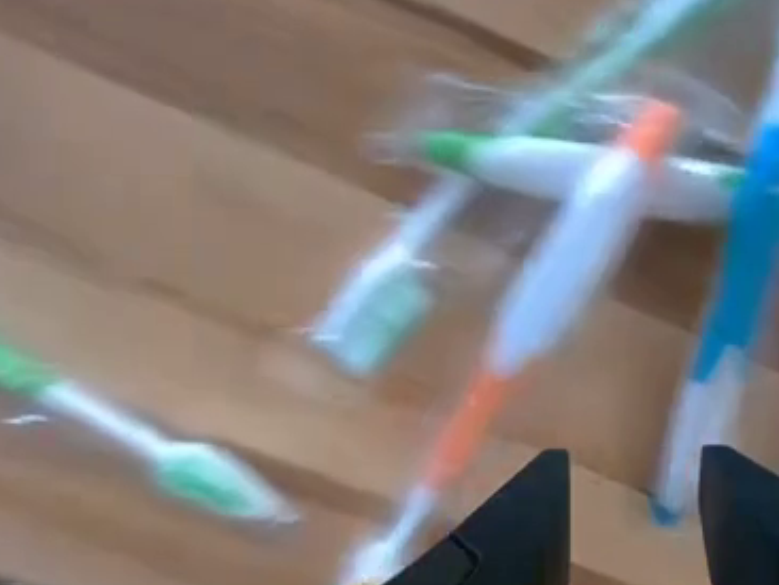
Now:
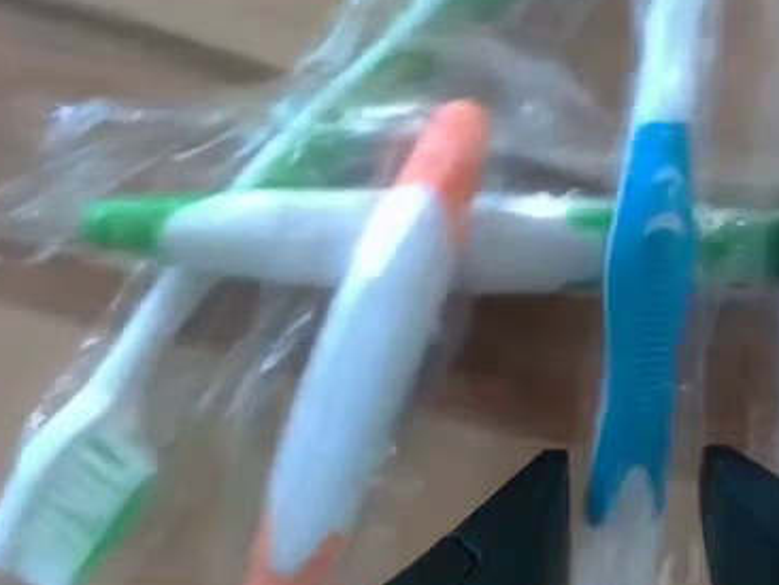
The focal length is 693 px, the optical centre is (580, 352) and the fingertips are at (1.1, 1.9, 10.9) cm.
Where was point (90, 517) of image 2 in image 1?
[393, 322]
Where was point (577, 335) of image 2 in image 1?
[710, 256]
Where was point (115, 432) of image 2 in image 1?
[411, 275]
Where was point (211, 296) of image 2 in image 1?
[482, 199]
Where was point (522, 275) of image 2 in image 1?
[684, 210]
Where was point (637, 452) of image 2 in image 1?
[731, 339]
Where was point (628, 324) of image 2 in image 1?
[739, 256]
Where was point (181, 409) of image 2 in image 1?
[455, 266]
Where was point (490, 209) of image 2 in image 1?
[671, 166]
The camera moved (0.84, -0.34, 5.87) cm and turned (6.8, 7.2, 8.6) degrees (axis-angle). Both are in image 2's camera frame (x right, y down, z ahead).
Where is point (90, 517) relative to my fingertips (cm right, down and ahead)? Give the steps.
Same point in image 1: (393, 322)
Lens distortion: small
With the camera's turn undone = (393, 322) rotated by (-6.8, -7.2, -8.6) degrees = (299, 441)
Parallax in x = 299 - 90 = 209 px
Pixels from centre = 299 - 580 = -281 px
Depth = (focal length · move right - pixels from centre · move ahead) / parallax = (693 · 0.84 - (-281) · 5.87) / 209 = (582.12 - (-1649.47)) / 209 = 2231.59 / 209 = 10.7 cm
Right of the camera = (x - centre x) · depth / focal length = (90 - 580) · 10.7 / 693 = -7.6 cm
Down from the camera = (y - centre y) · depth / focal length = (517 - 352) · 10.7 / 693 = 2.5 cm
Offset = (right, down, depth) - fingertips = (-7.6, 2.5, 10.7) - (1.1, 1.9, 10.9) = (-8.7, 0.6, -0.2) cm
Between the fingers? no
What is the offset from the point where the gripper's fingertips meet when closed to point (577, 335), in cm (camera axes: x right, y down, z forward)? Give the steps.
Same point in image 1: (710, 256)
Lens distortion: small
With the camera's turn undone = (710, 256) rotated by (-6.8, -7.2, -8.6) degrees = (612, 328)
Parallax in x = 612 - 577 = 35 px
Pixels from centre = 612 - 580 = 32 px
Depth = (focal length · move right - pixels from centre · move ahead) / parallax = (693 · 0.84 - 32 · 5.87) / 35 = (582.12 - 187.84) / 35 = 394.28 / 35 = 11.3 cm
Right of the camera = (x - centre x) · depth / focal length = (577 - 580) · 11.3 / 693 = 0.0 cm
Down from the camera = (y - centre y) · depth / focal length = (335 - 352) · 11.3 / 693 = -0.3 cm
Offset = (right, down, depth) - fingertips = (0.0, -0.3, 11.3) - (1.1, 1.9, 10.9) = (-1.1, -2.2, 0.4) cm
Between the fingers? no
